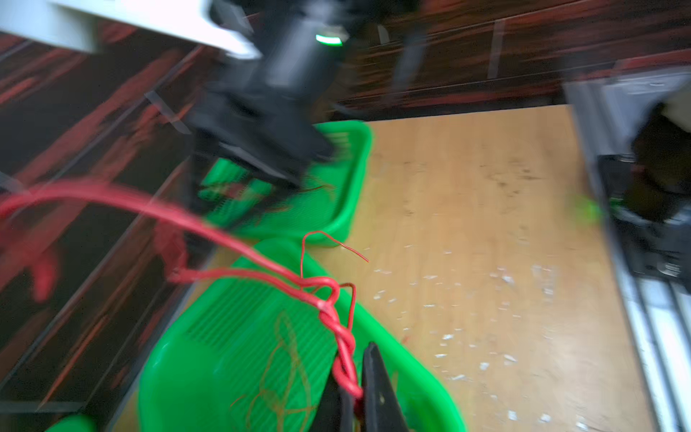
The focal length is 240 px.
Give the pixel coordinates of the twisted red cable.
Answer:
(342, 347)

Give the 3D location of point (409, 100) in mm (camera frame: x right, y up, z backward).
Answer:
(138, 291, -635)

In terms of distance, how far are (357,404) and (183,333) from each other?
0.387m

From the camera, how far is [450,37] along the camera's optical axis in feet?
1.643

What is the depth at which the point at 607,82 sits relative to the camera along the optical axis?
490 mm

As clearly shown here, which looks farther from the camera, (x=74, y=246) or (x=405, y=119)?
(x=405, y=119)

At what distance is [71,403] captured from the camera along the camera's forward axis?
0.377 metres

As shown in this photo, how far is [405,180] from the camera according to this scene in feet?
1.654

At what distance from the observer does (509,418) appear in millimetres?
274

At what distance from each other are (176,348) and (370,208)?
1.219 feet

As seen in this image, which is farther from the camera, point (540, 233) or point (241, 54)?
point (540, 233)

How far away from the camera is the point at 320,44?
0.435 ft

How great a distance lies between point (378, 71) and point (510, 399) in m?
0.631

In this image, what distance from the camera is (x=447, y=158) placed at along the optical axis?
50.4 cm

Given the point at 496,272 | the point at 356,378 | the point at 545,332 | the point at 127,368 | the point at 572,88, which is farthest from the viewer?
the point at 572,88

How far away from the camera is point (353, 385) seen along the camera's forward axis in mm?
71

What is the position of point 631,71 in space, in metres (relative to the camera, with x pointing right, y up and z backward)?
(0.540, 0.274, -0.476)

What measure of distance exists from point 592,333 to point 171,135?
73.8cm
